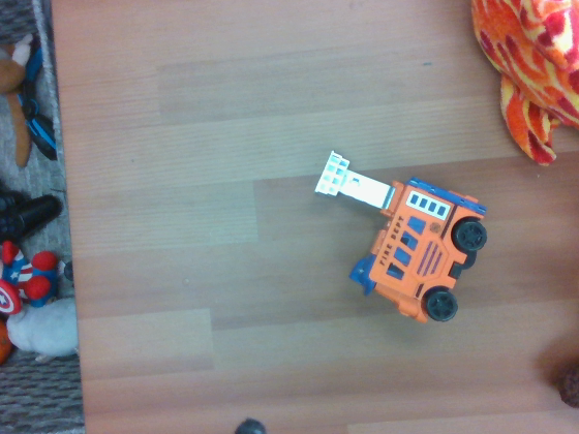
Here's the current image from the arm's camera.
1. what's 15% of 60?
9
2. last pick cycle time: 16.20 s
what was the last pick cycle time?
The last pick cycle took 16.20 s.
3. In this picture, how far from the camera is the toy car @ (419, 256)? Tell me briefly.
Roughly 34.5 centimetres from the viewpoint.
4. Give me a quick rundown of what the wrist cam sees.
A toy vehicle lies on its side on a light wood-look surface, with a white ladder-like arm sticking out. A red, orange and yellow plush item is in the top right corner. Along the left edge there's a grey woven area holding several soft toys and some dark items.
5. Tell me the distance from the camera to the surface at (293, 245). Tell me briefly.
Somewhere near 38.6 centimetres.
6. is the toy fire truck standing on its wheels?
No, it's lying on its side.
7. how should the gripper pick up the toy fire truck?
Grip the body, not the ladder
